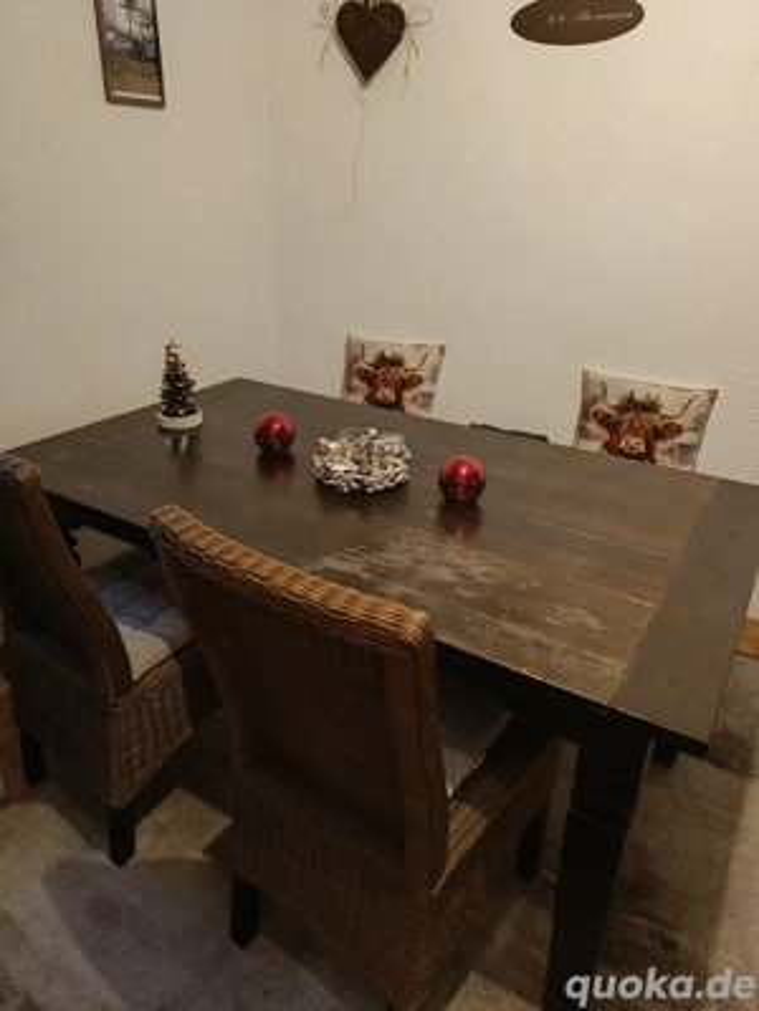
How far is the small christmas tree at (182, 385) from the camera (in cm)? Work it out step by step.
Edge pixels: (165, 344), (185, 431)
True span ≈ 24.7 cm
Apparent span = √((185 - 165)² + (431 - 344)²) = 89 px
Focal length ≈ 700 px
Distance from the camera = focal length × true span / apparent span = 700 × 24.7 / 89 = 194.3 cm
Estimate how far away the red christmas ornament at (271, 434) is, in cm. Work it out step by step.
Edge pixels: (275, 412), (275, 456)
True span ≈ 11.1 cm
Apparent span = 456 - 412 = 44 px
Distance from the camera = focal length × true span / apparent span = 700 × 11.1 / 44 = 176.6 cm
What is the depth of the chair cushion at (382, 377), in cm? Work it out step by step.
Edge pixels: (343, 371), (438, 380)
True span ≈ 33.0 cm
Apparent span = √((438 - 343)² + (380 - 371)²) = 95 px
Distance from the camera = focal length × true span / apparent span = 700 × 33.0 / 95 = 243.2 cm
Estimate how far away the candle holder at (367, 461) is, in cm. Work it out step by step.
Edge pixels: (312, 459), (411, 459)
True span ≈ 23.6 cm
Apparent span = 411 - 312 = 99 px
Distance from the camera = focal length × true span / apparent span = 700 × 23.6 / 99 = 166.9 cm
